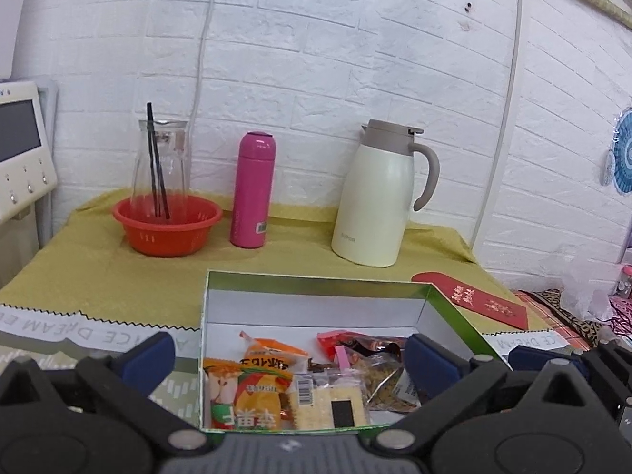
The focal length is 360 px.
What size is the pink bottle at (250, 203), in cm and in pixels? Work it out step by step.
True size ~ 20.5 cm
Opposite edges: (246, 248), (259, 131)
Apparent size = sqrt((259 - 246)**2 + (248 - 131)**2) = 118 px
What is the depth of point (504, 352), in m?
0.422
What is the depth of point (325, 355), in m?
0.378
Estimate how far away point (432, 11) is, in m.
0.577
